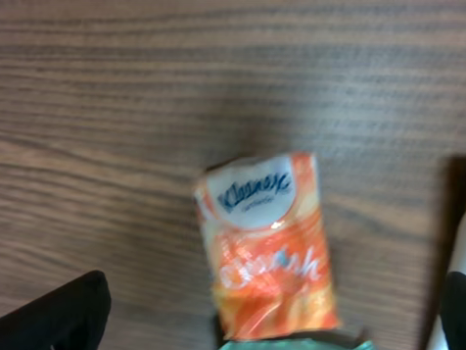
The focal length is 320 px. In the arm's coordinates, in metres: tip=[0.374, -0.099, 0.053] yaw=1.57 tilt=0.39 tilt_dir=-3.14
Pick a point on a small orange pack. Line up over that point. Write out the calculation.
Small orange pack: at (256, 195)
Where the gripper would land: (268, 258)
Gap right in the picture ≈ -0.005 m
Gap up in the picture ≈ 0.025 m
Picture right, in the arm's axes = (cos(yaw), sin(yaw)) = (cos(1.57), sin(1.57)) = (0.001, 1.000)
Picture up, in the arm's axes = (-sin(yaw), cos(yaw)) = (-1.000, 0.001)
Move = gap right * picture right + gap up * picture up = -0.005 * (0.001, 1.000) + 0.025 * (-1.000, 0.001) = (-0.025, -0.005) m
Target = tip + move = (0.374, -0.099) + (-0.025, -0.005) = (0.349, -0.104) m
Distance to move = sqrt((-0.025)^2 + (-0.005)^2) = 0.025 m
Lined up before moving (within 0.02 m)? 0.025 >= 0.02, so no
